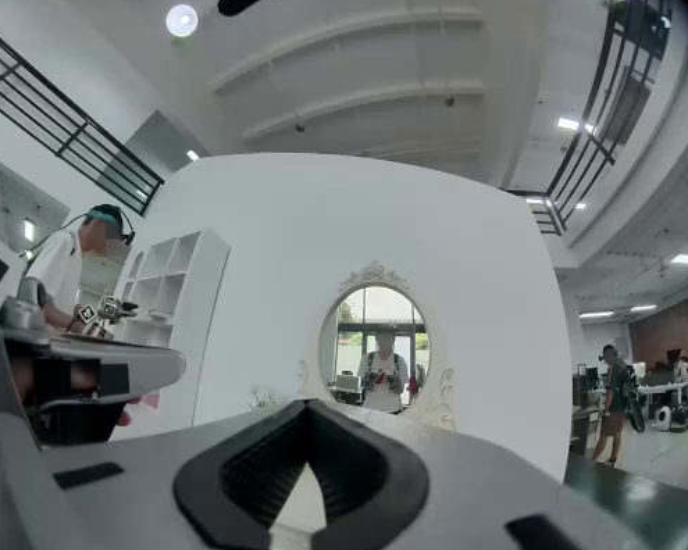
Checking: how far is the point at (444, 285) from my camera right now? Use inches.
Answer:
That's 34.4 inches.
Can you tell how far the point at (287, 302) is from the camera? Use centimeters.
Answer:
It's roughly 102.9 centimeters from the lens.
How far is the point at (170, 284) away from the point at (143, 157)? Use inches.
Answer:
They're about 147.7 inches apart.
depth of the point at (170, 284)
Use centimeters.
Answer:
Estimated at 106.9 centimeters.
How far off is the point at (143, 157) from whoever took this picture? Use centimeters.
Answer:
The camera is 260.4 centimeters from the point at (143, 157).
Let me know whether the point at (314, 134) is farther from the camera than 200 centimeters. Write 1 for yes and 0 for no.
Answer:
1
